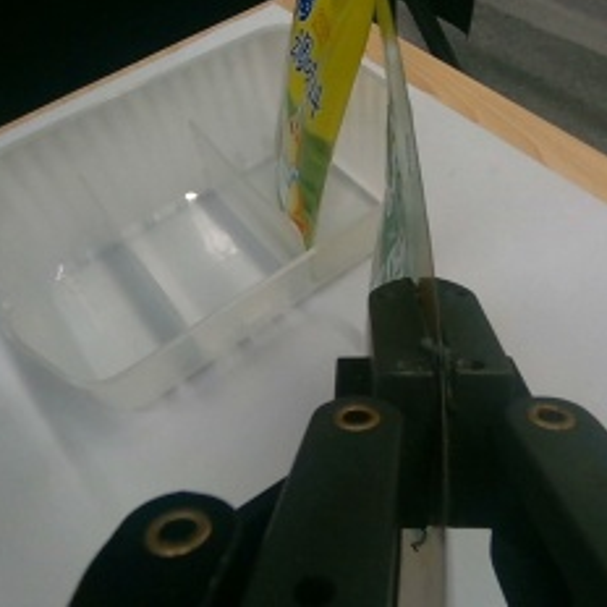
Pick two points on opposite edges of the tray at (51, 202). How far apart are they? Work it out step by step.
Real size ≈ 16.8 cm
Edges: (133, 87), (257, 335)
Size in pixels = sqrt((257 - 133)^2 + (335 - 87)^2) = 277 px
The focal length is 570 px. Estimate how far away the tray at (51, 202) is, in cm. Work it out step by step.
Depth = focal length * real size / size in pixels = 570 * 16.8 / 277 = 34.6 cm
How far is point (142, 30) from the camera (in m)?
1.310
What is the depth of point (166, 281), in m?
0.369
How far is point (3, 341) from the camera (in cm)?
35.0
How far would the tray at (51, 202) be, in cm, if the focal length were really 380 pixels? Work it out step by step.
Depth = focal length * real size / size in pixels = 380 * 16.8 / 277 = 23.0 cm
